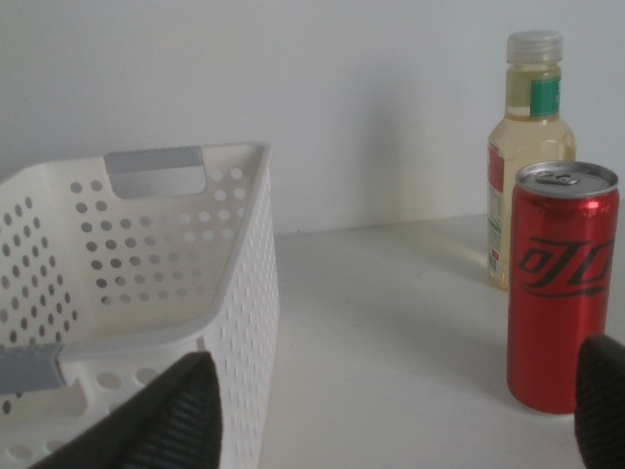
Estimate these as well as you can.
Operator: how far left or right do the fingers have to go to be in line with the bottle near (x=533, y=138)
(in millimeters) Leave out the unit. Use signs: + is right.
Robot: 110
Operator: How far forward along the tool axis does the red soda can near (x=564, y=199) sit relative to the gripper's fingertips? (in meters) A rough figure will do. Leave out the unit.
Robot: 0.18
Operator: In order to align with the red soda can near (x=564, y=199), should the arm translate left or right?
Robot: right
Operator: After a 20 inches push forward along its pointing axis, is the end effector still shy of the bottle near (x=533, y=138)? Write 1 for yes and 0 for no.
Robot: 0
